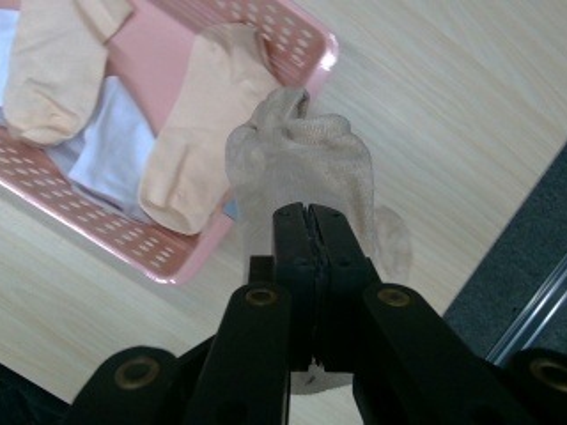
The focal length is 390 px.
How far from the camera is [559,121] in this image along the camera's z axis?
37.5 centimetres

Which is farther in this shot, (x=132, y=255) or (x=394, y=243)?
(x=394, y=243)

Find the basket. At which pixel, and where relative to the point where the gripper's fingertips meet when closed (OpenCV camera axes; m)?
(119, 239), offset (-0.124, 0.013, 0.163)

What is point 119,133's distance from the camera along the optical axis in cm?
31.0

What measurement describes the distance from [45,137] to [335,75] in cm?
25.0

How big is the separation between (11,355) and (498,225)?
469mm

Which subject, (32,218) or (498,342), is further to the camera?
(498,342)

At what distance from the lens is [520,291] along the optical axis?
1.09 m

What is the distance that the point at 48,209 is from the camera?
0.825ft

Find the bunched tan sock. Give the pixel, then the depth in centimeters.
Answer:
(295,160), 17.6 centimeters

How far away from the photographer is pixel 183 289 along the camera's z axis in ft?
1.15

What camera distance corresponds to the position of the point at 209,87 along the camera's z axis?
1.081 ft

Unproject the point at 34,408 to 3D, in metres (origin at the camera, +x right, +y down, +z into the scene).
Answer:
(-0.236, 0.186, 0.356)

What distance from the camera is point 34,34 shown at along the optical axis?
307 mm

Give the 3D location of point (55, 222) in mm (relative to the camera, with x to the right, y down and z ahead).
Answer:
(-201, 9, 332)

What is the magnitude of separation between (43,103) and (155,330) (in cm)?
21.4

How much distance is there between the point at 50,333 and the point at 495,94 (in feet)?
1.53

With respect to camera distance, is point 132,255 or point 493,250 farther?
point 493,250

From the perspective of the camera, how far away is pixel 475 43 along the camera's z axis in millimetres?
360
